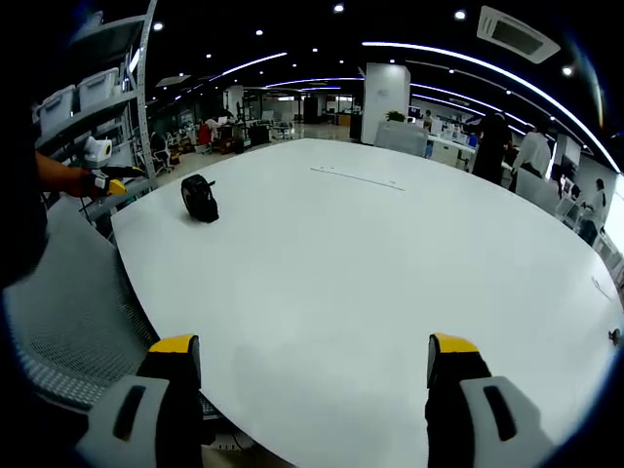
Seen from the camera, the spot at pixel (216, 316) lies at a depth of 8.0 inches.
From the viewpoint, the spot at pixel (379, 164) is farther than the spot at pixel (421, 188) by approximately 7.5 inches.
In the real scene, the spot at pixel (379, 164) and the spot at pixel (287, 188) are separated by 16.7 inches, point to point.
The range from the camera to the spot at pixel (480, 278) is 9.7 inches.
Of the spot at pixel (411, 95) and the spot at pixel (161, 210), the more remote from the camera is the spot at pixel (411, 95).
